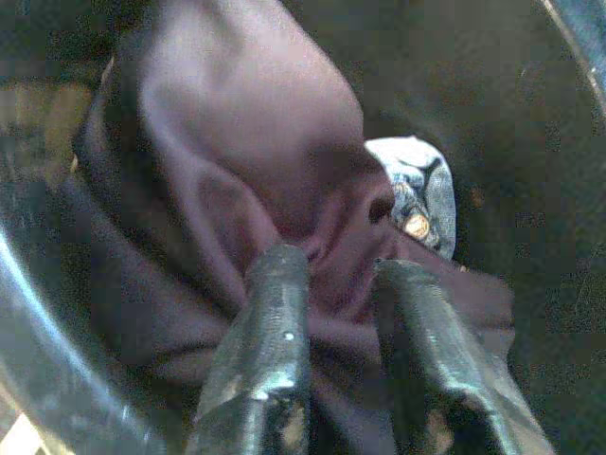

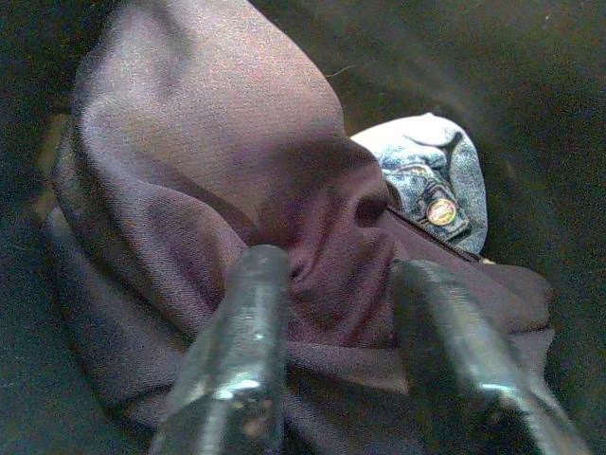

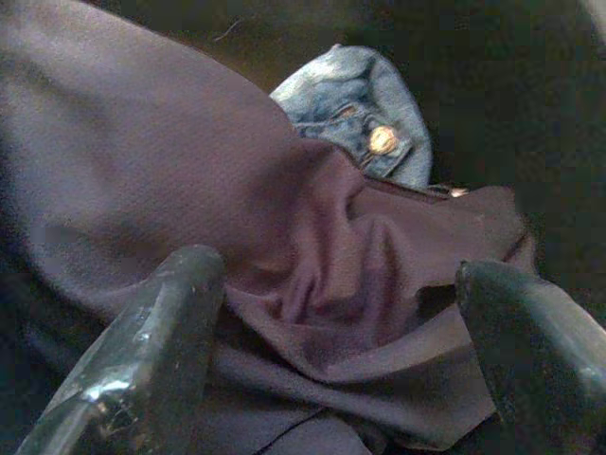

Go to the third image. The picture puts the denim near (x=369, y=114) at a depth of 12 inches.
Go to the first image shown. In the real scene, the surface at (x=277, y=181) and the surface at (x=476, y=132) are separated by 9 inches, point to point.
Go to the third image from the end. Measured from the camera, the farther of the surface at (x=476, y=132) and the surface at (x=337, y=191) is the surface at (x=476, y=132).
